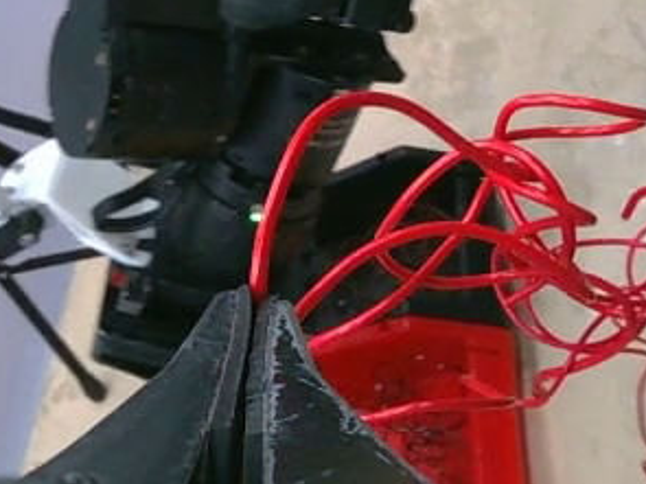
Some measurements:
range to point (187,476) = 77 millimetres
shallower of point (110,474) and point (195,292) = point (110,474)
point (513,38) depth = 645 millimetres
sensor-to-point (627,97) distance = 565 millimetres
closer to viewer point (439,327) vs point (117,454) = point (117,454)
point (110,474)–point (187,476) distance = 7 millimetres
